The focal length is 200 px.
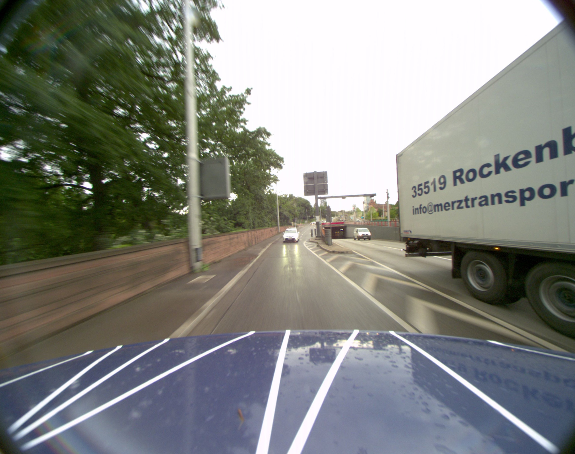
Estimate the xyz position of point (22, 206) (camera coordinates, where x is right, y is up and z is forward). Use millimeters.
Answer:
(-8412, 734, 6391)

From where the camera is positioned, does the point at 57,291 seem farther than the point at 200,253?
No

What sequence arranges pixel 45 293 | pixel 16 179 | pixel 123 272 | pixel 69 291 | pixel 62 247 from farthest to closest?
pixel 62 247, pixel 16 179, pixel 123 272, pixel 69 291, pixel 45 293

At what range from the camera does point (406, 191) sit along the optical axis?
21.1 ft

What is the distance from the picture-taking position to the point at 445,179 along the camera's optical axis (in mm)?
4654

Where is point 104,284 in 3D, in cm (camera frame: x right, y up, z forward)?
(-344, -104, 377)

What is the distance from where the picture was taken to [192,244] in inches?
277

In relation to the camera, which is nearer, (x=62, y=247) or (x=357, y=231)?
(x=62, y=247)

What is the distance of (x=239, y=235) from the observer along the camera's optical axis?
46.9 feet

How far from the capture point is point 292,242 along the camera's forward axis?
75.5 feet

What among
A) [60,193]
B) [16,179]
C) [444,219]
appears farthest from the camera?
[60,193]

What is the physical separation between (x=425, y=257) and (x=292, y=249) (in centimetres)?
1076

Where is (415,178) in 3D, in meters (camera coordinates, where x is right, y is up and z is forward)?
(3.69, 1.46, 5.85)

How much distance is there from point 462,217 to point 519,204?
1.18 metres

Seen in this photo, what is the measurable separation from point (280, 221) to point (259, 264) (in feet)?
145

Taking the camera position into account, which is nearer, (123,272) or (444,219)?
(123,272)

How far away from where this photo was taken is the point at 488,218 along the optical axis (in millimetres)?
3573

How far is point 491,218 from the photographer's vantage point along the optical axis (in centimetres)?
353

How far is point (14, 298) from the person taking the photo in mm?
2570

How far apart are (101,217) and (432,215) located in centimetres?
1586

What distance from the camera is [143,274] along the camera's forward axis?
478cm

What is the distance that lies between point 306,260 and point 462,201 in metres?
7.13

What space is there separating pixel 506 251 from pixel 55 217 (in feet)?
50.8
